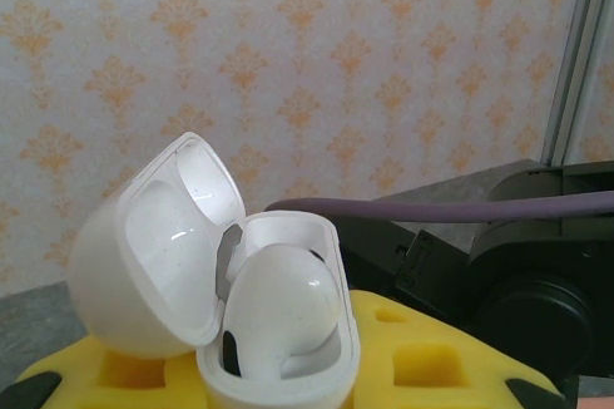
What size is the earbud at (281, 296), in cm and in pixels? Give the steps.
Real size ≈ 1.6 cm
Opposite edges: (281, 245), (281, 371)
Apparent size = 371 − 245 = 126 px
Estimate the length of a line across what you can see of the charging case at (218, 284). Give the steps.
Real size ≈ 3.9 cm
Opposite edges: (111, 196), (349, 392)
Apparent size = √((349 − 111)² + (392 − 196)²) = 308 px
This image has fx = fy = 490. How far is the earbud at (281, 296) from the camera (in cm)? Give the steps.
Depth = focal length × real size ÷ apparent size = 490 × 1.6 ÷ 126 = 6.2 cm
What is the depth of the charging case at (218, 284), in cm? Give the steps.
Depth = focal length × real size ÷ apparent size = 490 × 3.9 ÷ 308 = 6.2 cm
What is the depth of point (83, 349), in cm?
7.1
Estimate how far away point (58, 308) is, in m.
0.52
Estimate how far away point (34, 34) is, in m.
0.46
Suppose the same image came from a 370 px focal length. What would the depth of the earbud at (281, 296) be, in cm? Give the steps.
Depth = focal length × real size ÷ apparent size = 370 × 1.6 ÷ 126 = 4.7 cm
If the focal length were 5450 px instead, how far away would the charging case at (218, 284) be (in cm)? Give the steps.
Depth = focal length × real size ÷ apparent size = 5450 × 3.9 ÷ 308 = 69.0 cm
